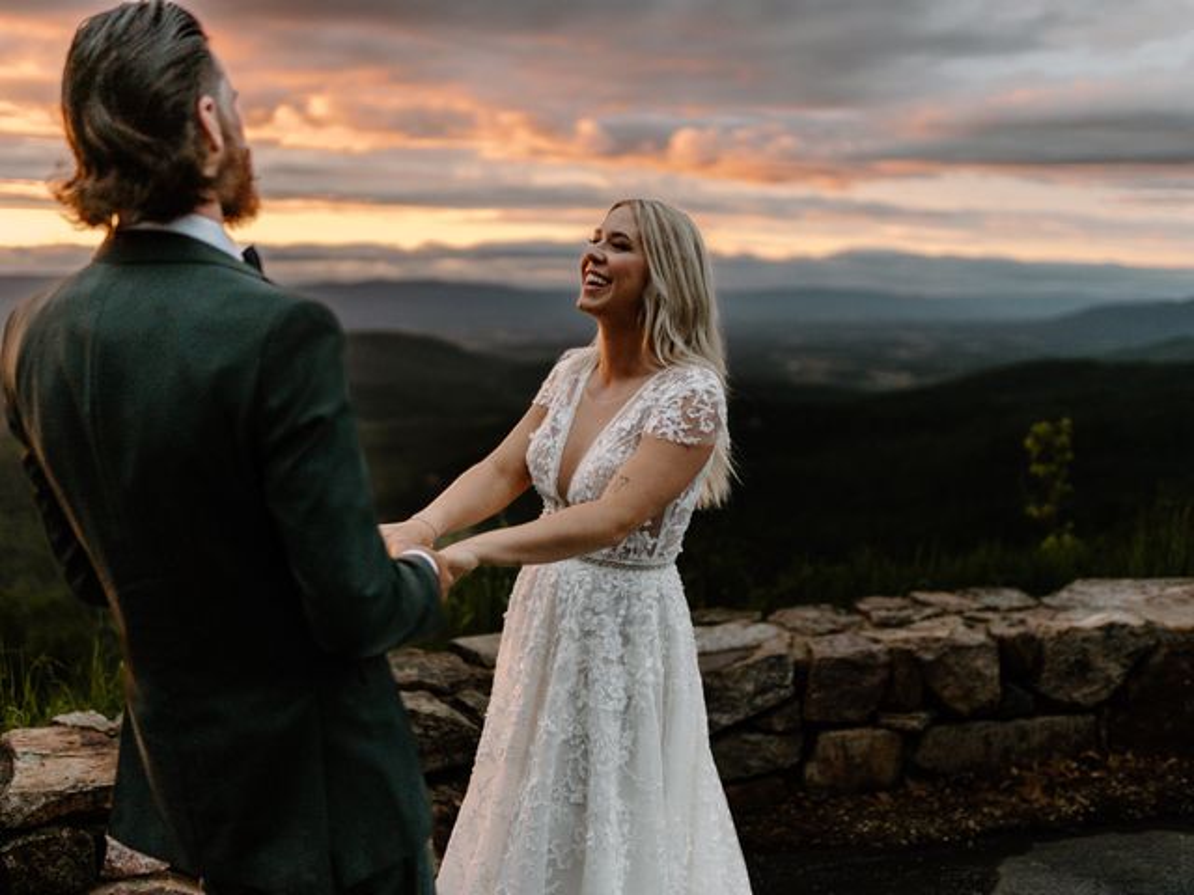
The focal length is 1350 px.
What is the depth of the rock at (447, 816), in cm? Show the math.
Endpoints: (436, 783), (440, 857)
Real span ~ 24.7 cm
Span in pixels = sqrt((440 - 436)**2 + (857 - 783)**2) = 74 px
Depth = focal length * real span / span in pixels = 1350 * 24.7 / 74 = 450.6 cm
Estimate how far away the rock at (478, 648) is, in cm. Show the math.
Endpoints: (448, 644), (500, 644)
Real span ~ 18.4 cm
Span in pixels = 500 - 448 = 52 px
Depth = focal length * real span / span in pixels = 1350 * 18.4 / 52 = 477.7 cm
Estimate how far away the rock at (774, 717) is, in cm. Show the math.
Endpoints: (752, 725), (800, 703)
Real span ~ 19.7 cm
Span in pixels = sqrt((800 - 752)**2 + (725 - 703)**2) = 53 px
Depth = focal length * real span / span in pixels = 1350 * 19.7 / 53 = 501.8 cm
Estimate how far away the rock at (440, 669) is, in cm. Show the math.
Endpoints: (390, 667), (491, 678)
Real span ~ 34.8 cm
Span in pixels = sqrt((491 - 390)**2 + (678 - 667)**2) = 102 px
Depth = focal length * real span / span in pixels = 1350 * 34.8 / 102 = 460.6 cm
